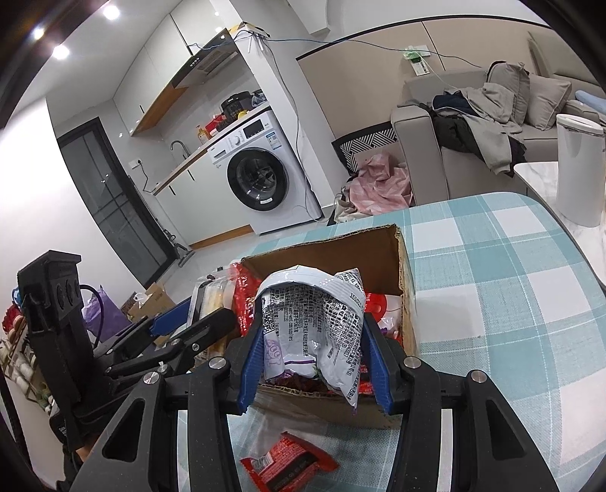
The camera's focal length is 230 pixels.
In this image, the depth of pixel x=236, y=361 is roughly 78 mm.
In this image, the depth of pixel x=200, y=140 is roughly 1806 mm.
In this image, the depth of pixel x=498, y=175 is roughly 797 mm.
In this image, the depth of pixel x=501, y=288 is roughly 188 mm.
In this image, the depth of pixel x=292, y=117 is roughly 1201 mm.
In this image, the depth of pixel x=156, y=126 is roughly 1776 mm.
